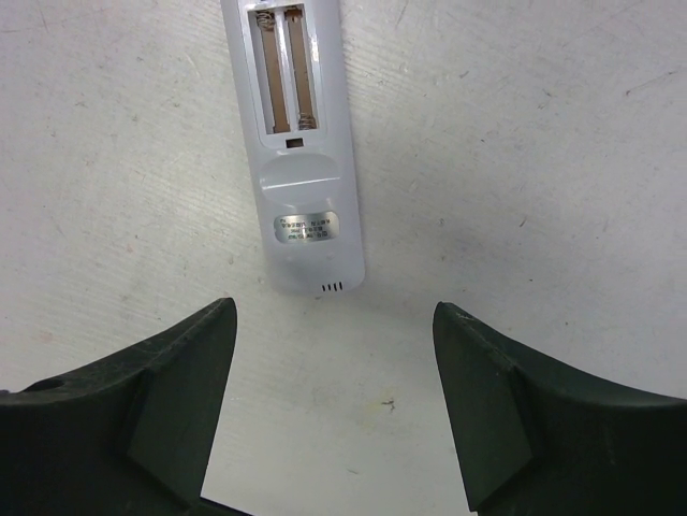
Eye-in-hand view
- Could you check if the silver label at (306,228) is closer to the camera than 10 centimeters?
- no
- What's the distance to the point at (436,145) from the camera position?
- It's roughly 18.7 centimeters from the lens.
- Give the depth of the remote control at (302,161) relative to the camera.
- About 17.2 centimeters.
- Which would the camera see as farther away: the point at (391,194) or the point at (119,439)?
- I think the point at (391,194).
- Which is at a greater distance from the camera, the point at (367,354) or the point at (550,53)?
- The point at (367,354) is the farther one.
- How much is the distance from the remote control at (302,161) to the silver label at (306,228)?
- Looks like 2.7 centimeters.
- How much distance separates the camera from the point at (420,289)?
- Around 20.7 centimeters.
